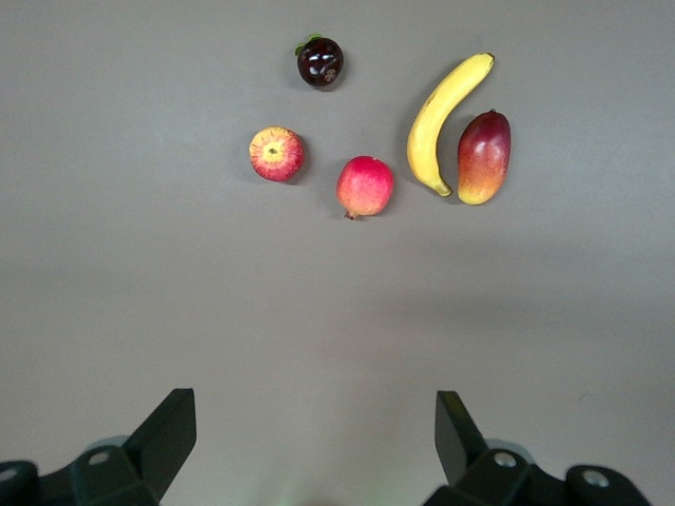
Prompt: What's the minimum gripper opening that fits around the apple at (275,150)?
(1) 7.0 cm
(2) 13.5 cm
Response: (1) 7.0 cm

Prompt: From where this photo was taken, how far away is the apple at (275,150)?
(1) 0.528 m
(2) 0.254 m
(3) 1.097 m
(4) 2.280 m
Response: (1) 0.528 m

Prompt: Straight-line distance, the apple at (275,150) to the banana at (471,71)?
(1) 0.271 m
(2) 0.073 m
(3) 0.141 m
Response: (1) 0.271 m

